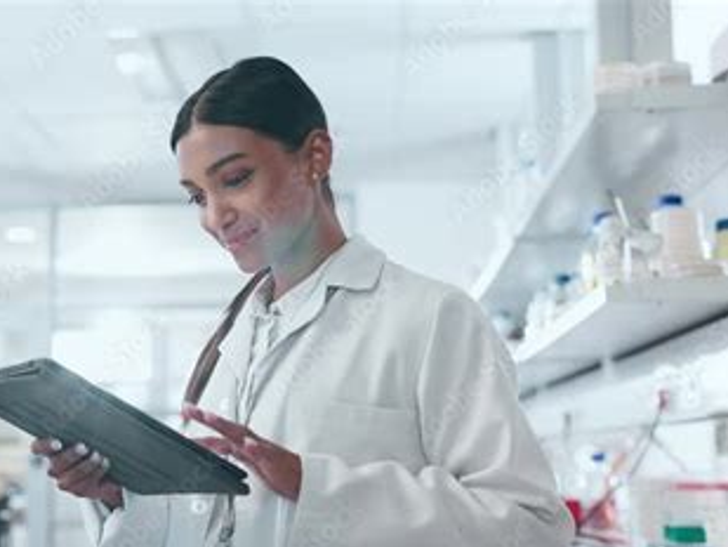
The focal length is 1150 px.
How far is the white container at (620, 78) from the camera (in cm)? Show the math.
Edges: (593, 81), (642, 74)
True size ≈ 7.5 cm
Size in the image = √((642 - 593)² + (81 - 74)²) = 49 px
Distance = focal length · true size / size in the image = 1150 · 7.5 / 49 = 176.0 cm
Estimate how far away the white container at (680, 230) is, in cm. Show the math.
Edges: (674, 193), (690, 276)
True size ≈ 13.2 cm
Size in the image = √((690 - 674)² + (276 - 193)²) = 85 px
Distance = focal length · true size / size in the image = 1150 · 13.2 / 85 = 178.6 cm
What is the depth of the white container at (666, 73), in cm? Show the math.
Edges: (641, 74), (691, 73)
True size ≈ 7.8 cm
Size in the image = √((691 - 641)² + (74 - 73)²) = 50 px
Distance = focal length · true size / size in the image = 1150 · 7.8 / 50 = 179.4 cm
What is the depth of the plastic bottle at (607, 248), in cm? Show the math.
Edges: (608, 211), (607, 285)
True size ≈ 12.5 cm
Size in the image = √((608 - 607)² + (285 - 211)²) = 74 px
Distance = focal length · true size / size in the image = 1150 · 12.5 / 74 = 194.3 cm
